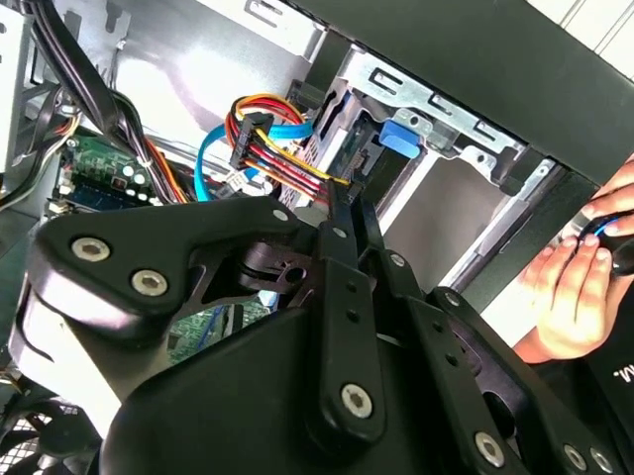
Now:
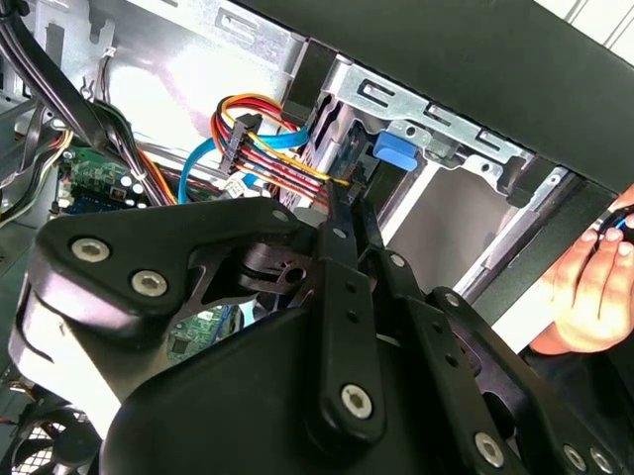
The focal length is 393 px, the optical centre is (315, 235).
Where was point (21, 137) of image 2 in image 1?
[30, 120]
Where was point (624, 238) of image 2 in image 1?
[601, 245]
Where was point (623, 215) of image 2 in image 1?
[602, 222]
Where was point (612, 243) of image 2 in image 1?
[590, 249]
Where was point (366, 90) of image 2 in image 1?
[376, 78]
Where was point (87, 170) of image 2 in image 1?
[89, 159]
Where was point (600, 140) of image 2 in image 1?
[584, 134]
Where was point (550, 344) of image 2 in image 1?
[532, 352]
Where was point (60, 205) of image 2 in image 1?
[61, 192]
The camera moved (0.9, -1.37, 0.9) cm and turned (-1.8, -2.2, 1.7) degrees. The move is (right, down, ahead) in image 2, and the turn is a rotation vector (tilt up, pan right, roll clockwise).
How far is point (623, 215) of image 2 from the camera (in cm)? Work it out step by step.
Match in image 1: (602, 222)
Lens distortion: small
Corrected for the turn = (602, 222) rotated by (1.8, 2.2, -1.7) degrees = (626, 200)
Shift in y = 200 − 215 = -15 px
Pixels from centre = 200 − 235 = -35 px
Depth = (focal length × move down − pixels from centre × move ahead) / shift = (393 × (-1.37) − (-35) × 0.9) / (-15) = (-538.41 − (-31.5)) / (-15) = -506.91 / (-15) = 33.8 cm
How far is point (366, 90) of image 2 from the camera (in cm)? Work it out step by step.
Match in image 1: (376, 78)
Lens distortion: small
Corrected for the turn = (376, 78) rotated by (1.8, 2.2, -1.7) degrees = (387, 60)
Shift in y = 60 − 90 = -30 px
Pixels from centre = 60 − 235 = -175 px
Depth = (focal length × move down − pixels from centre × move ahead) / shift = (393 × (-1.37) − (-175) × 0.9) / (-30) = (-538.41 − (-157.5)) / (-30) = -380.91 / (-30) = 12.7 cm
